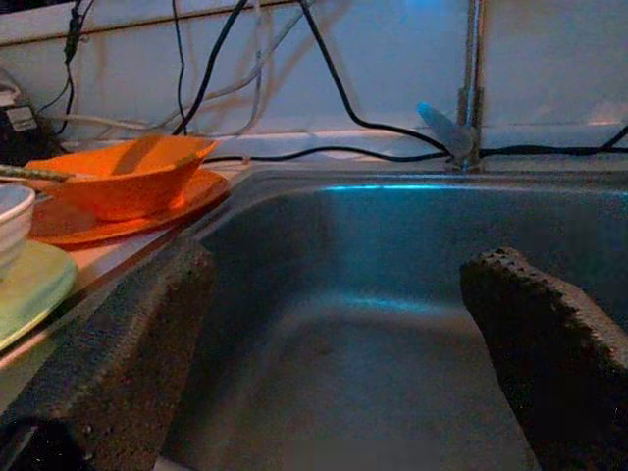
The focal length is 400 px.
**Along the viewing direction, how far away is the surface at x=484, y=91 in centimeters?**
About 41.8 cm

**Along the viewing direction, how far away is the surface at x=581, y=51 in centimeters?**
About 40.4 cm

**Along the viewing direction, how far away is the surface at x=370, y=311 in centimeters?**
About 48.8 cm

